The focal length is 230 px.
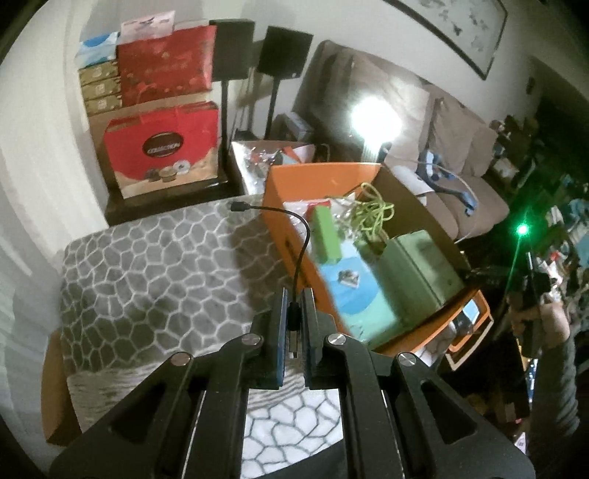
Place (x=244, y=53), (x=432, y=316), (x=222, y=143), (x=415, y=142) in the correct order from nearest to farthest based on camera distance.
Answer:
1. (x=432, y=316)
2. (x=244, y=53)
3. (x=222, y=143)
4. (x=415, y=142)

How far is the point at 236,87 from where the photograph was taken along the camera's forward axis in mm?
879

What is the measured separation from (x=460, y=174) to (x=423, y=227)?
60.64 inches

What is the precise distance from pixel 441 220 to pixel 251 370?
1.09 meters

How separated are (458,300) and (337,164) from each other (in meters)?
0.29

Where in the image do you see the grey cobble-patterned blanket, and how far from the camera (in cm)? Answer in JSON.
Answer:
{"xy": [147, 273], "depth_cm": 27.3}

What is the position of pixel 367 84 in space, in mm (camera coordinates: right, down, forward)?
(329, -665, 788)

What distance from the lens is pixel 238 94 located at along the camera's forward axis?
909 millimetres

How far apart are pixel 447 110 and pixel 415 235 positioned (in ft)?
4.26

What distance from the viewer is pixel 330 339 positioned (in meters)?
0.07

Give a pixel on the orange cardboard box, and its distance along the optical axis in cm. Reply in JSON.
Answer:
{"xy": [278, 202], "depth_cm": 29.3}

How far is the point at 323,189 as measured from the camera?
15.53 inches

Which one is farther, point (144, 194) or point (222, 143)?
point (222, 143)

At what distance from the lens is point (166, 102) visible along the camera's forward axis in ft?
1.60

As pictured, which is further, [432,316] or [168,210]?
[168,210]

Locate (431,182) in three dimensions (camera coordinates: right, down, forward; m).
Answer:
(0.742, -0.291, 1.026)

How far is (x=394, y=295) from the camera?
1.022 ft

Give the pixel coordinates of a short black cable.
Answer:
(308, 234)

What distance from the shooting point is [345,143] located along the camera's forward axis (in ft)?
2.44

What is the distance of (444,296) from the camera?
0.25m
